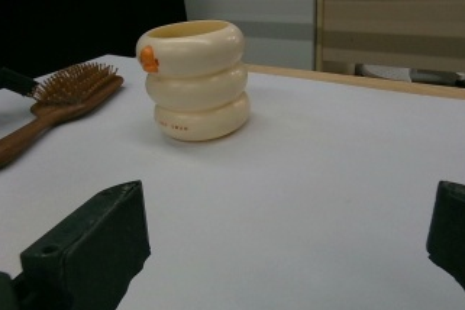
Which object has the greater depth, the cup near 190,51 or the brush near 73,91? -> the brush
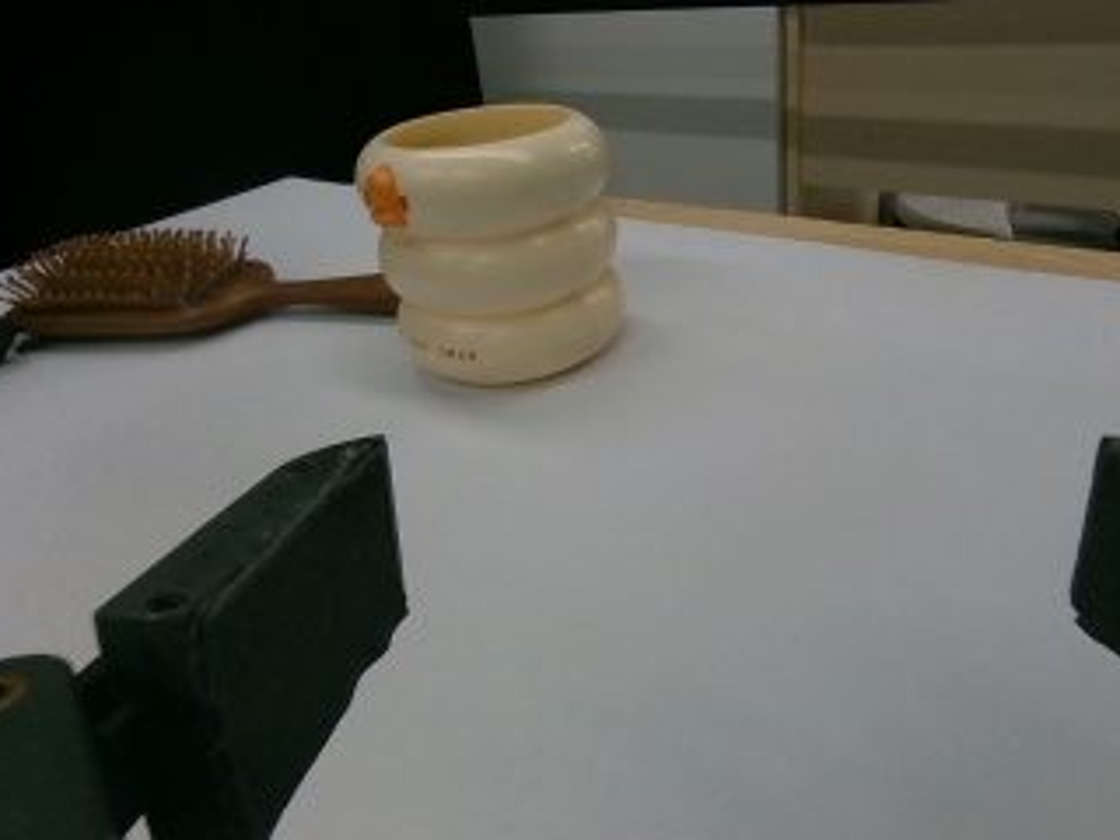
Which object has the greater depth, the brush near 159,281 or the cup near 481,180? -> the brush
